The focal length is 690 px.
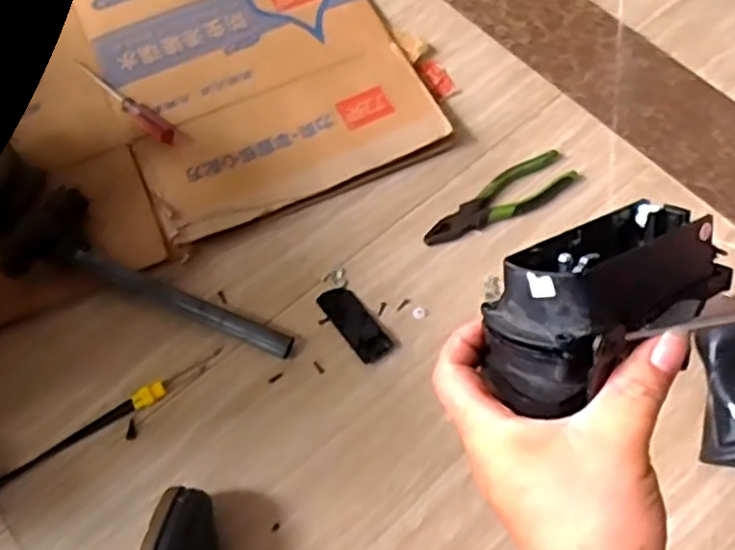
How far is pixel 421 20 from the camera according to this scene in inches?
37.44

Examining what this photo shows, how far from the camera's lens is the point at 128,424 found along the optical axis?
722 mm

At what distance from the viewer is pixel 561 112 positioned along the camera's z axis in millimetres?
891

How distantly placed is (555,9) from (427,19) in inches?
7.18

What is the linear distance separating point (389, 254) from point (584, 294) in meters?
0.521

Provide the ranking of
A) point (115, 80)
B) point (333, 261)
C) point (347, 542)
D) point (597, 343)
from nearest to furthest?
point (597, 343), point (347, 542), point (333, 261), point (115, 80)

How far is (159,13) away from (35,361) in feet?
1.627

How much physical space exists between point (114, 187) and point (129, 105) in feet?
0.394

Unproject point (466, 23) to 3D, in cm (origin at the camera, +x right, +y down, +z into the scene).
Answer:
(13.6, -34.7, 95.2)

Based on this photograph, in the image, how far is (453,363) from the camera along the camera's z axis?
31.9cm

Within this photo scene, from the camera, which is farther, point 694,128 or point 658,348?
point 694,128

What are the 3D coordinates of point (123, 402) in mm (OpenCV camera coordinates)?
(-257, 134, 728)

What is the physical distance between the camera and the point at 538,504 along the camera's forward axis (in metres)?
0.274

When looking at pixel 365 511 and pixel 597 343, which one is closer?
pixel 597 343

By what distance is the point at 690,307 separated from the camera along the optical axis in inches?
12.25

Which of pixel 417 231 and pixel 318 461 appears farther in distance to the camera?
pixel 417 231

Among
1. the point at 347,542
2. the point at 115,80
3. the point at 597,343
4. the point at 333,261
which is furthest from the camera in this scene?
the point at 115,80

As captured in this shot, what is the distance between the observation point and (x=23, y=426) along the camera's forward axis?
723 millimetres

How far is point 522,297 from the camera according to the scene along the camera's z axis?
0.295 meters

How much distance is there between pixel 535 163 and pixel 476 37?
0.222m

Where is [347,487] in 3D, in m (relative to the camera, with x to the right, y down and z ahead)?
(-0.020, 0.213, 0.693)

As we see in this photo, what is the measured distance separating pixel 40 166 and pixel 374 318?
0.458 metres

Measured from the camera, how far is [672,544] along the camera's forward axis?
67.7 centimetres
